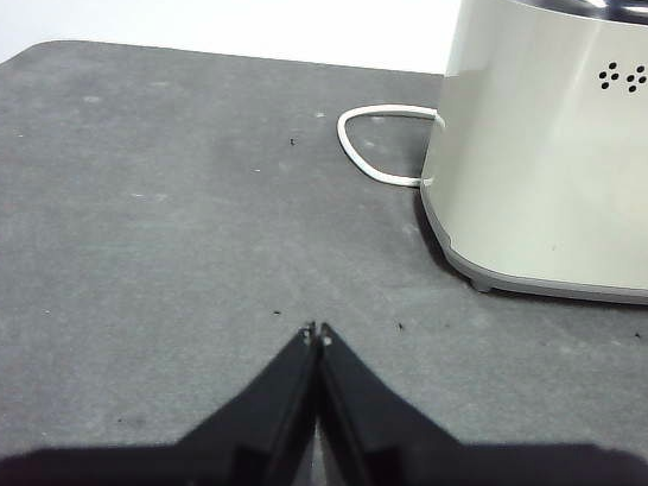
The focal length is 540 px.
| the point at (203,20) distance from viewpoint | 719 millimeters |
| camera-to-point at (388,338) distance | 311 millimeters |
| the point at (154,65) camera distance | 676 millimeters |
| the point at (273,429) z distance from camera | 83 millimeters |
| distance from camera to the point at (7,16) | 700 millimeters |
